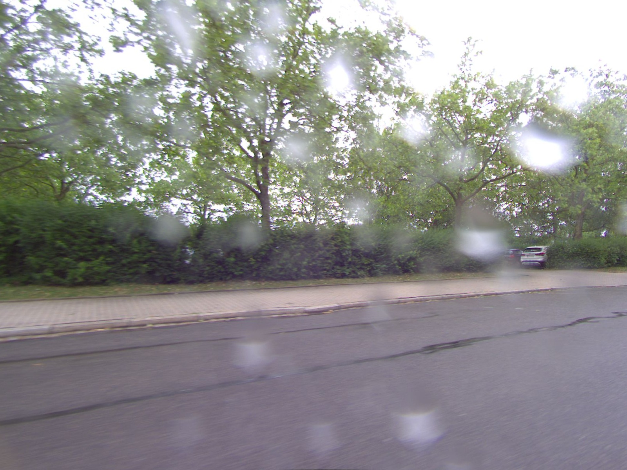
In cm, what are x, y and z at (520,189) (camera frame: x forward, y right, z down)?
(2554, 1397, -296)

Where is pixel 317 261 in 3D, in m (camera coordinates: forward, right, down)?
(14.42, 0.14, 0.96)

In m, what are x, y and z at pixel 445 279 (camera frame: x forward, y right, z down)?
(15.13, 5.26, 1.71)

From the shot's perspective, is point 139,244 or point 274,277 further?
point 274,277

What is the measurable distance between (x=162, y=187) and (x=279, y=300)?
785 inches

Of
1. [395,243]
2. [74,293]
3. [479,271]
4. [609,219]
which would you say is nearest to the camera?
[74,293]

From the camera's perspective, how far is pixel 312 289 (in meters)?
12.1

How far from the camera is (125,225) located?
40.5 ft

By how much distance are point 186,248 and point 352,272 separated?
6.35 meters

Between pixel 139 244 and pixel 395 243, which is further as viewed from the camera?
pixel 395 243

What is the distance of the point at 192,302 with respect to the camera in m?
9.49

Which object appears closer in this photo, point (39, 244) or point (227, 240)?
point (39, 244)

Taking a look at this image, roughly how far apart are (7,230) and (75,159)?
11893 millimetres

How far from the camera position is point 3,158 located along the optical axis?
2019cm

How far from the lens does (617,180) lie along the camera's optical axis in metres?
22.5

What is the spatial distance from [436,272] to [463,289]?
4827 mm

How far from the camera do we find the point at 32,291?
10.2 m

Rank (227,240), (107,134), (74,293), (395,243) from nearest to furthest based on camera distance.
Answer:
1. (74,293)
2. (107,134)
3. (227,240)
4. (395,243)

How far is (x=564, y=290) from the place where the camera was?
43.6 feet

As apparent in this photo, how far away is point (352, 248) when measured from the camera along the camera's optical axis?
1564 centimetres

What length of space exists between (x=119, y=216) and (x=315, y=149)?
628cm

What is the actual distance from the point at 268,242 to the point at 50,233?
639cm

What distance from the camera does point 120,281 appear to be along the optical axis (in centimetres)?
1210
